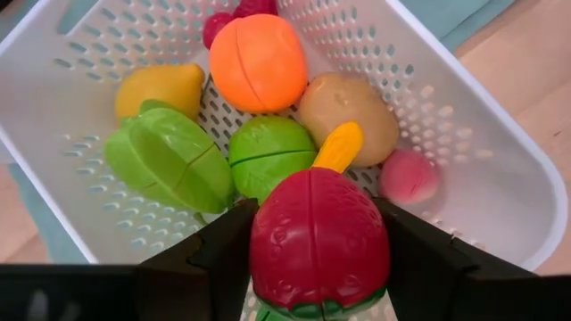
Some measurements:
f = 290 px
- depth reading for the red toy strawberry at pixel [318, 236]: 0.07 meters
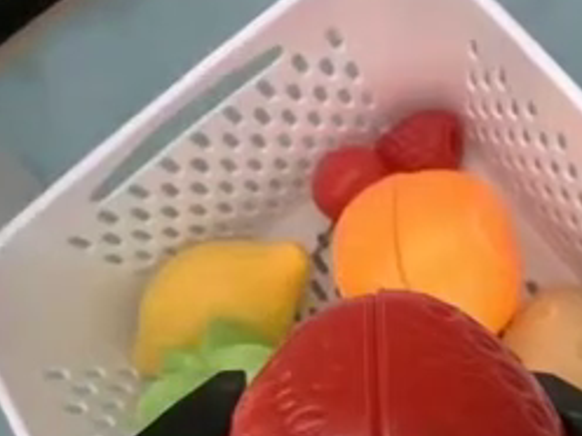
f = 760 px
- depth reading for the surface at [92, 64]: 0.30 meters
